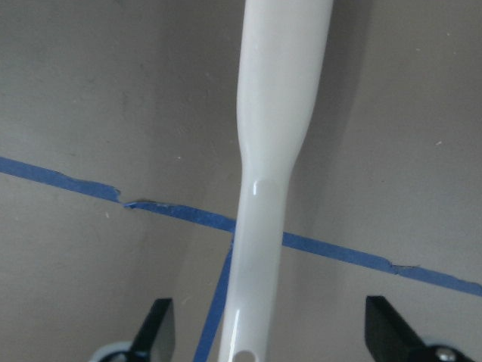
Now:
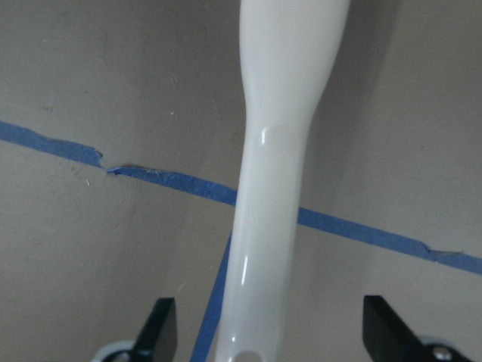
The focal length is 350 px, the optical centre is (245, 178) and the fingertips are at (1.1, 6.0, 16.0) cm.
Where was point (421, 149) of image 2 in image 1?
[381, 183]
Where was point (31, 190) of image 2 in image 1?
[58, 222]
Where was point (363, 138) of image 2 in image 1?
[335, 175]
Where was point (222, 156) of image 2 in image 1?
[220, 191]
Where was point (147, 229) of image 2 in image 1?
[156, 253]
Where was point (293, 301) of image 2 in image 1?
[281, 311]
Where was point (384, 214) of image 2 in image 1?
[354, 236]
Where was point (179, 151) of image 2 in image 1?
[185, 188]
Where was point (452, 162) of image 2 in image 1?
[407, 193]
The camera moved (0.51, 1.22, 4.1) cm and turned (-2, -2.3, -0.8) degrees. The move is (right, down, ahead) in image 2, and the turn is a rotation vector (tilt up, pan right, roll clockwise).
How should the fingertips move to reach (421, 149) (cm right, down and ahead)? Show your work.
Match in image 1: (381, 183)
Lens distortion: small
With the camera's turn undone = (381, 183) rotated by (2, 2.3, 0.8) degrees = (397, 173)
Disparity in x = 397 - 421 = -24 px
Pixels from centre = 397 - 245 = 152 px
Depth = (focal length * move right - pixels from centre * move ahead) / disparity = (350 * 0.51 - 152 * 4.1) / (-24) = (178.5 - 623.2) / (-24) = -444.7 / (-24) = 18.5 cm
Right of the camera = (x - centre x) * depth / focal length = (421 - 245) * 18.5 / 350 = 9.3 cm
Down from the camera = (y - centre y) * depth / focal length = (149 - 178) * 18.5 / 350 = -1.5 cm
From the fingertips = (right, down, depth) - fingertips = (9.3, -1.5, 18.5) - (1.1, 6.0, 16.0) = (8.2, -7.5, 2.5) cm
Would the fingertips close on that exact spot? no
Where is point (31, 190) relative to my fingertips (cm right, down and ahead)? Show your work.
Match in image 1: (58, 222)
Lens distortion: small
With the camera's turn undone = (58, 222) rotated by (2, 2.3, 0.8) degrees = (76, 206)
Disparity in x = 76 - 31 = 45 px
Pixels from centre = 76 - 245 = -169 px
Depth = (focal length * move right - pixels from centre * move ahead) / disparity = (350 * 0.51 - (-169) * 4.1) / 45 = (178.5 - (-692.9)) / 45 = 871.4 / 45 = 19.4 cm
Right of the camera = (x - centre x) * depth / focal length = (31 - 245) * 19.4 / 350 = -11.9 cm
Down from the camera = (y - centre y) * depth / focal length = (190 - 178) * 19.4 / 350 = 0.7 cm
From the fingertips = (right, down, depth) - fingertips = (-11.9, 0.7, 19.4) - (1.1, 6.0, 16.0) = (-13.0, -5.3, 3.4) cm
Would the fingertips close on that exact spot? no
